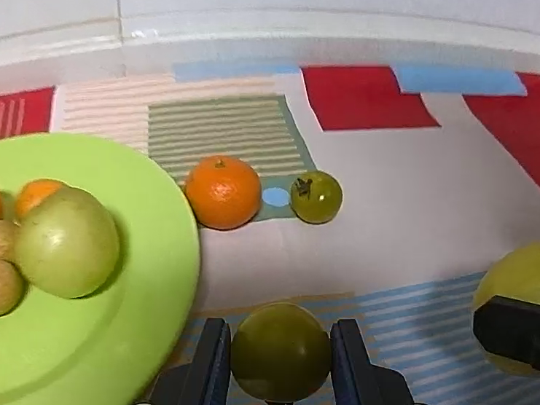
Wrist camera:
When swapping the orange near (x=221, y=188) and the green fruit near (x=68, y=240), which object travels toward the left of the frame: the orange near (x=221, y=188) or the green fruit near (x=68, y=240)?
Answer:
the orange
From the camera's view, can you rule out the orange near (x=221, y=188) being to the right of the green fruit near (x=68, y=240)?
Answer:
no
